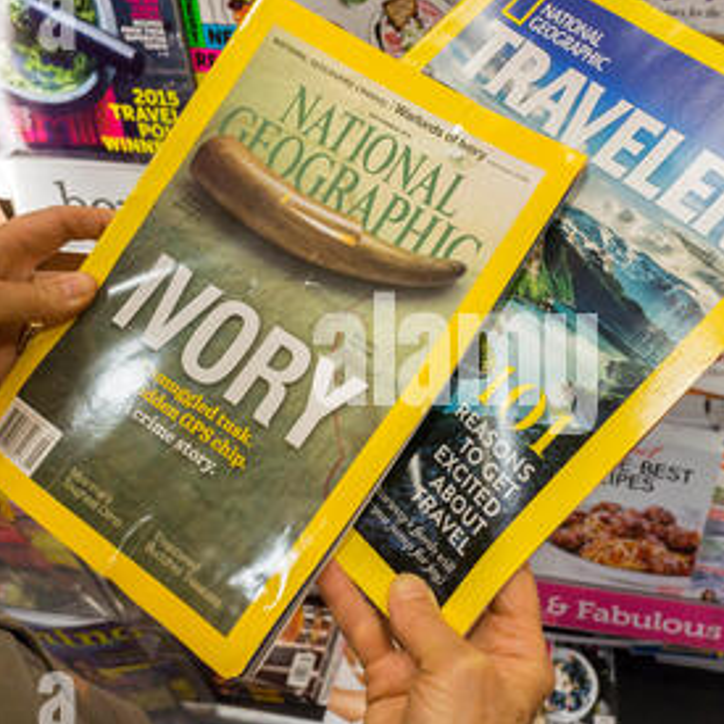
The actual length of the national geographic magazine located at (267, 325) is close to 25 cm.
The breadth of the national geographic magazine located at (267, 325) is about 16 cm.
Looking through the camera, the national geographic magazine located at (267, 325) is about 34 cm away.
